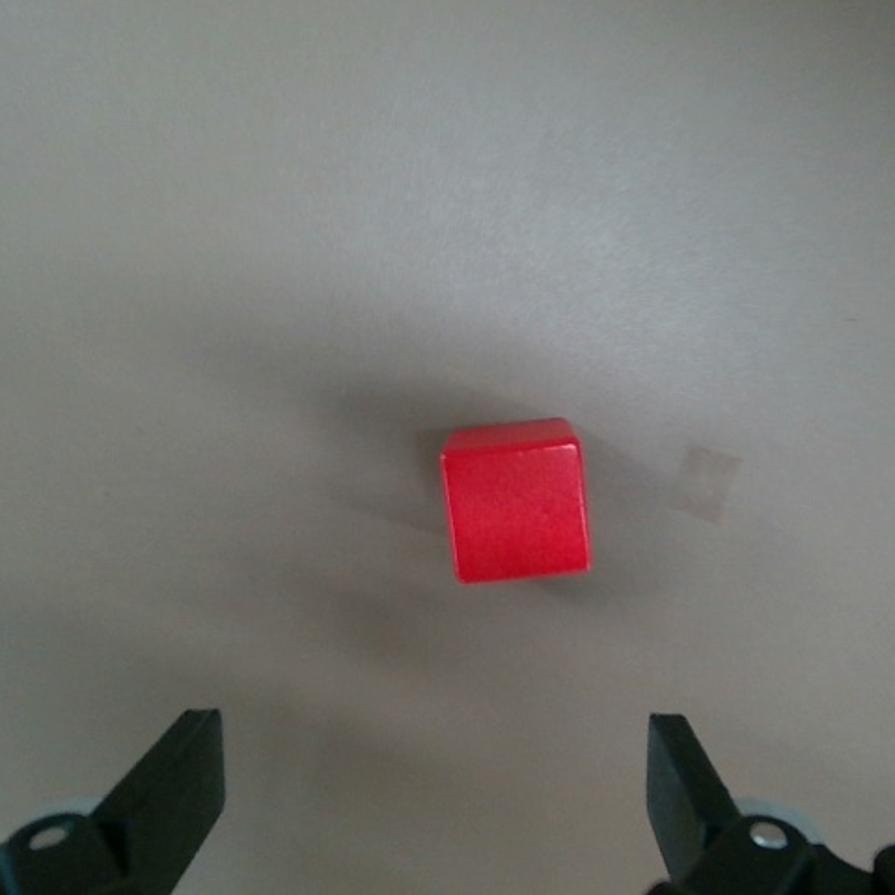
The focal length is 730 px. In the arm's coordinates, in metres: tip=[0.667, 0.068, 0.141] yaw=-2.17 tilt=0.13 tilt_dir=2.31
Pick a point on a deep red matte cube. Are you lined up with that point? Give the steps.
Deep red matte cube: at (511, 474)
Going straight down, the gripper lands at: (462, 568)
Error right in the image ≈ 0.018 m
Error up in the image ≈ 0.035 m
Image right, in the arm's axes = (cos(yaw), sin(yaw)) = (cos(-2.17), sin(-2.17)) = (-0.564, -0.826)
Image up, in the arm's axes = (-sin(yaw), cos(yaw)) = (0.826, -0.564)
Move = error right × image right + error up × image up = 0.018 × (-0.564, -0.826) + 0.035 × (0.826, -0.564) = (0.019, -0.035) m
New position = tip + move = (0.667, 0.068) + (0.019, -0.035) = (0.686, 0.033) m
Length of the move = √(0.019² + (-0.035)²) = 0.040 m
Lined up (within 0.02 m)? 0.040 ≥ 0.02, so no
